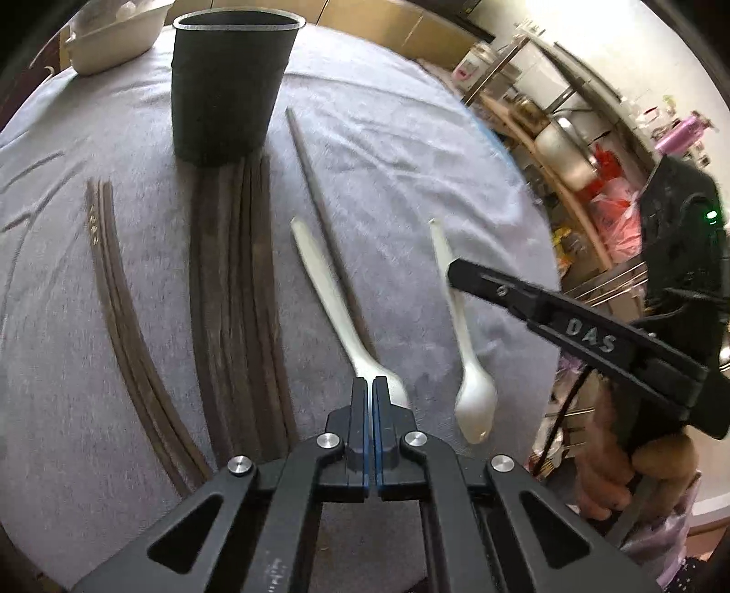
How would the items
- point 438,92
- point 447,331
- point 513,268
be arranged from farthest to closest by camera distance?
point 438,92 > point 513,268 > point 447,331

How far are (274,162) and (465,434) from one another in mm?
228

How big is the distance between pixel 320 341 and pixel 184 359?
72 millimetres

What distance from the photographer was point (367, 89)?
0.274 m

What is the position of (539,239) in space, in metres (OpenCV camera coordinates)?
(0.223, -0.094, 0.299)

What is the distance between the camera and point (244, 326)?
0.431 ft

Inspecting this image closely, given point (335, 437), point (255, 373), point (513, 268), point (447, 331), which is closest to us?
point (335, 437)

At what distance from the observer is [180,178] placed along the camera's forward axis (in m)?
0.141

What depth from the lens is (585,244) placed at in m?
0.806

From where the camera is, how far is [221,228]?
0.143 m

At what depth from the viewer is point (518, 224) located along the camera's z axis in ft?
0.929

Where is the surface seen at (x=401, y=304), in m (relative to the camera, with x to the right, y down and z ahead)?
(0.023, -0.006, 0.176)

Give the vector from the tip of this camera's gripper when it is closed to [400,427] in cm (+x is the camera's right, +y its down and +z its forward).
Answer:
(1.2, 0.2, -4.5)

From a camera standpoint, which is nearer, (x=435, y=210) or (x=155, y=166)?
(x=155, y=166)

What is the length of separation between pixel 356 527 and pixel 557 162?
0.818m

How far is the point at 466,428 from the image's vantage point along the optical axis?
0.159 m

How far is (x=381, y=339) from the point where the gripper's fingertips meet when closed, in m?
0.038

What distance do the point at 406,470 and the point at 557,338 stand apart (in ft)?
0.247

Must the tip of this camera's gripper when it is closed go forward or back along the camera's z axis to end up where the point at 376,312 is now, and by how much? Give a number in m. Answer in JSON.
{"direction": "forward", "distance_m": 0.036}

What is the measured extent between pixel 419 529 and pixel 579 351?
0.436 ft

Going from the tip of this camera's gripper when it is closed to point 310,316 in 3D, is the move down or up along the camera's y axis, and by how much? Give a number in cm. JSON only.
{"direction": "up", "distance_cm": 3.3}

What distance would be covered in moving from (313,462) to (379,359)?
0.305ft

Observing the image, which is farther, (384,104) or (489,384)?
(384,104)

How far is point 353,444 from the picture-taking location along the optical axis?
0.249 ft

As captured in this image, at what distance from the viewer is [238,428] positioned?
0.114 m

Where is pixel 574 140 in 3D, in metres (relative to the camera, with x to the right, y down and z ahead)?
(0.515, -0.425, 0.444)

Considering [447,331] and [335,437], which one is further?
[447,331]
